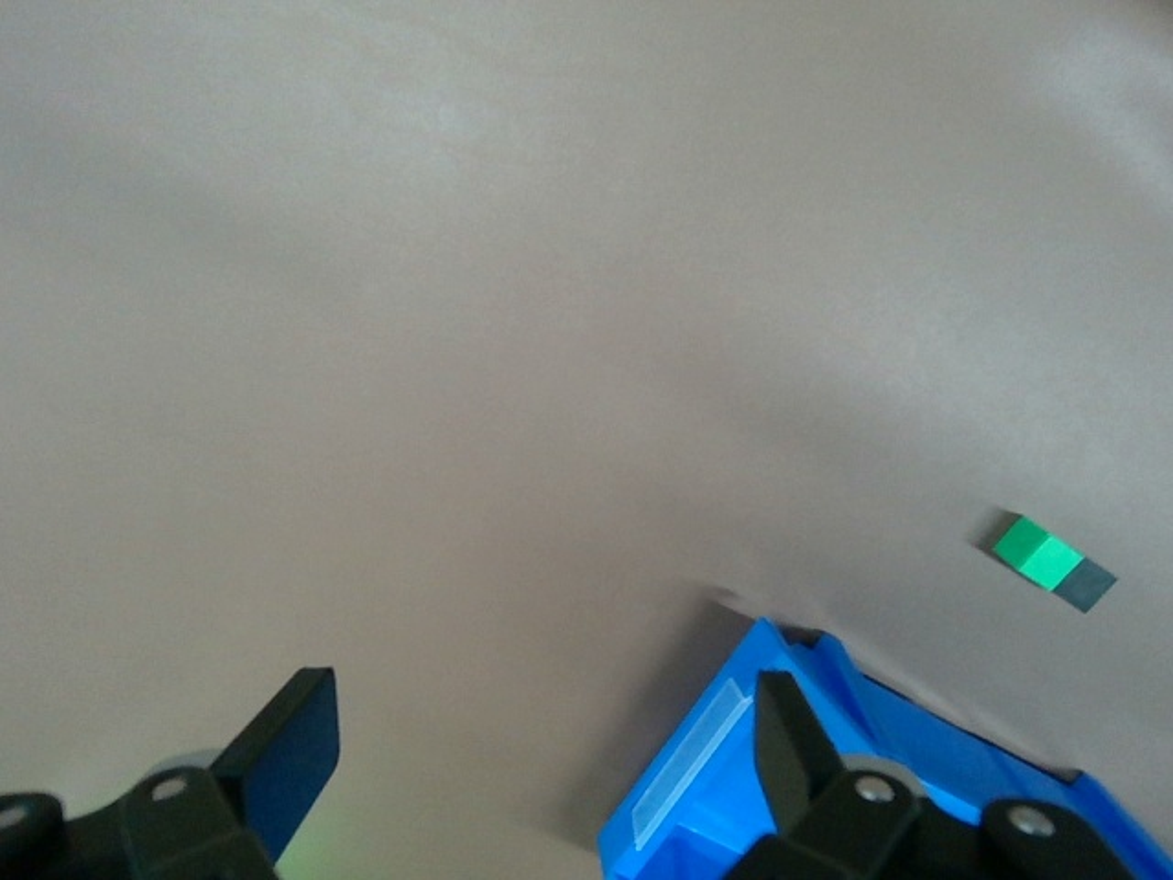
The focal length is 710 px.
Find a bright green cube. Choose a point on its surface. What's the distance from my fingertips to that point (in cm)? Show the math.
Where the fingertips would meet: pixel (547, 716), depth ~ 16.4 cm
Bright green cube: pixel (1029, 549), depth ~ 50.6 cm
Ahead = object depth - fingertip depth = 50.6 - 16.4 = 34.2 cm
Right of the fingertips ~ 32.4 cm
Down from the fingertips ~ 1.0 cm
Straight-line distance = sqrt(ahead**2 + right**2 + down**2) = sqrt(34.2**2 + 32.4**2 + 1.0**2) = 47.1 cm
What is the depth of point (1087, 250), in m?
0.470
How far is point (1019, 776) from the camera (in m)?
0.541
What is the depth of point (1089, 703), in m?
0.569
